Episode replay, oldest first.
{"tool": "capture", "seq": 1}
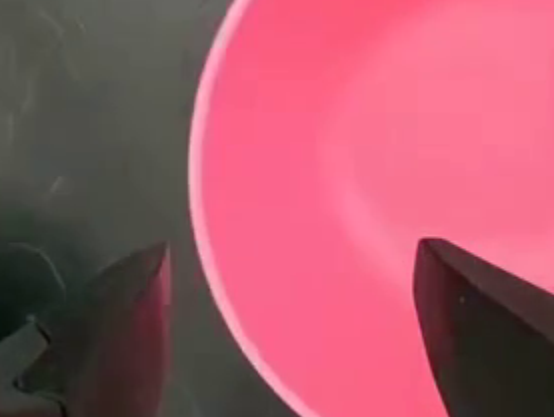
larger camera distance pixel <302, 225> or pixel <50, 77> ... pixel <50, 77>
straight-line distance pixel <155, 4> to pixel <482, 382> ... 16.2cm
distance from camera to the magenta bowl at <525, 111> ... 19.8cm
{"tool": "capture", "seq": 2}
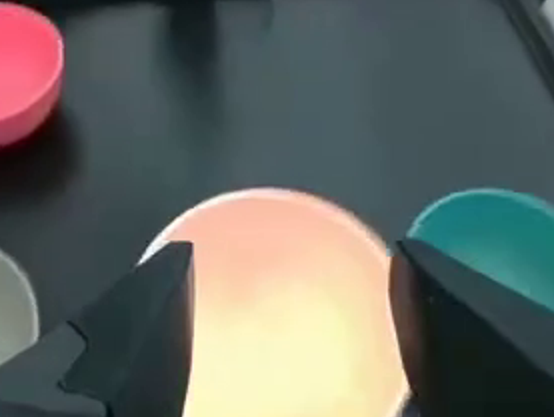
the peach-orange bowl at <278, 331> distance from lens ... 34.7cm
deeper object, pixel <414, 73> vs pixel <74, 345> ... pixel <414, 73>
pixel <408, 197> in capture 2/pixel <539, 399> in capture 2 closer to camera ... pixel <539, 399> in capture 2
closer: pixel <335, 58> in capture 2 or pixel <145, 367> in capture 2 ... pixel <145, 367> in capture 2
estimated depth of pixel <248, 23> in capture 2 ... 69.2cm
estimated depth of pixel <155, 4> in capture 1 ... 20.5cm
